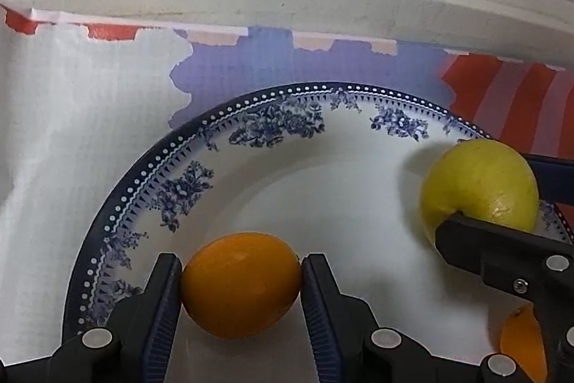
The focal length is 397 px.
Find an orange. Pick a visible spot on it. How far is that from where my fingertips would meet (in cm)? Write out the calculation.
Where the fingertips would meet: pixel (239, 267), depth ≈ 13.1 cm
Orange: pixel (239, 282), depth ≈ 10.8 cm
Forward = object depth − fingertip depth = 10.8 − 13.1 = -2.3 cm
Right of the fingertips ≈ 0.0 cm
Down from the fingertips ≈ -0.1 cm
Distance = √(forward² + right² + down²) = √((-2.3)² + 0.0² + (-0.1)²) = 2.3 cm
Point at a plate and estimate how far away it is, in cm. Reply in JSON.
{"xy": [143, 191], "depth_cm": 14.6}
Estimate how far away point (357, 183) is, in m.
0.163
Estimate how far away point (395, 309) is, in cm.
13.3
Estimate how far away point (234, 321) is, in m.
0.108
